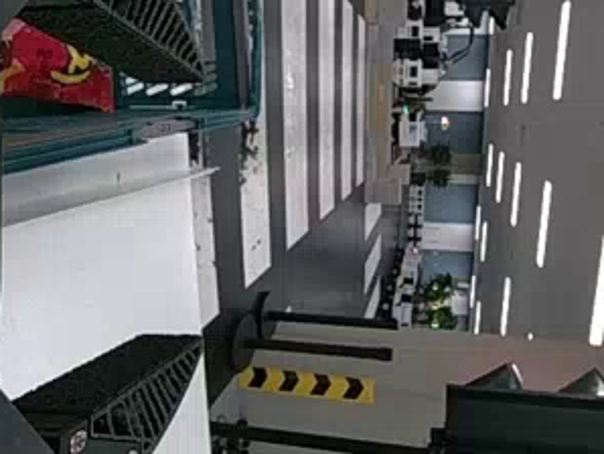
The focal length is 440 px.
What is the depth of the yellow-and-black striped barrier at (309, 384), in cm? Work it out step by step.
Actual span ~ 78.7 cm
Edge pixels: (240, 376), (374, 392)
Span in the image = sqrt((374 - 240)**2 + (392 - 376)**2) = 135 px
Depth = focal length * actual span / span in the image = 440 * 78.7 / 135 = 256.5 cm
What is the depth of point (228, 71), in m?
0.427
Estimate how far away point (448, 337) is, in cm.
303.2
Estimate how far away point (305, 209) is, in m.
3.681
